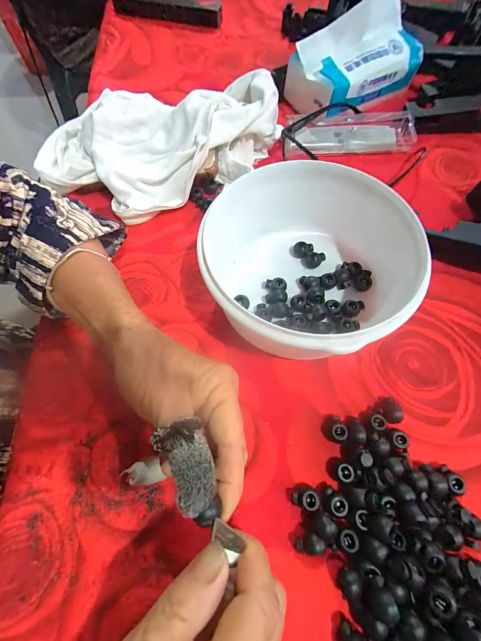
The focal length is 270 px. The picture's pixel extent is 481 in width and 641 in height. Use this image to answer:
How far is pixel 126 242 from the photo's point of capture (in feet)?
0.950

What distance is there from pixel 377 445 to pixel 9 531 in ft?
0.827

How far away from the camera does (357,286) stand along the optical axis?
262mm

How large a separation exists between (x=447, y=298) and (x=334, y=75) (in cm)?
29.4

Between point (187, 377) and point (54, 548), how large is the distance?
144 mm

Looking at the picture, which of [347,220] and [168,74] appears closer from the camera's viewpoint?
[347,220]

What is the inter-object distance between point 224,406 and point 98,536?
0.127 meters

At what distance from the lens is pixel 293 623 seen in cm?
16.8

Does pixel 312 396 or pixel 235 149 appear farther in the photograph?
pixel 235 149

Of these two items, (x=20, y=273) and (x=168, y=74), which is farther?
(x=168, y=74)

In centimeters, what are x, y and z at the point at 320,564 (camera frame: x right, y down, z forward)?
(5.2, 15.9, 17.9)

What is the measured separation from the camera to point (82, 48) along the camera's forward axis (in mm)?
685

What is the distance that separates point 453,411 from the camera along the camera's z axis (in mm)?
220

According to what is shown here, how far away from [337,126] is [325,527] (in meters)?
0.427

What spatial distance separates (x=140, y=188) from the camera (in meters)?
0.295

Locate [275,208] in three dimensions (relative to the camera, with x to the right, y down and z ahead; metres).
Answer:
(0.034, -0.108, 0.266)

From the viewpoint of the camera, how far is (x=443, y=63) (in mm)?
385

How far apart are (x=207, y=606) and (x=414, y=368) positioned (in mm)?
218

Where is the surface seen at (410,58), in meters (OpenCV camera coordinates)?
(0.224, -0.344, 0.361)

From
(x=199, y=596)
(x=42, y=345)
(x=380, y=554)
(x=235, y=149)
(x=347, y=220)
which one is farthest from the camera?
(x=235, y=149)

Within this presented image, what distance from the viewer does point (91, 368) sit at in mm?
232

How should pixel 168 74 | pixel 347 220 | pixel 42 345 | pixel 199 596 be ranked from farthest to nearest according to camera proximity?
pixel 168 74 > pixel 347 220 > pixel 42 345 > pixel 199 596

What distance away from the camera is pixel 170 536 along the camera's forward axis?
18.6 cm
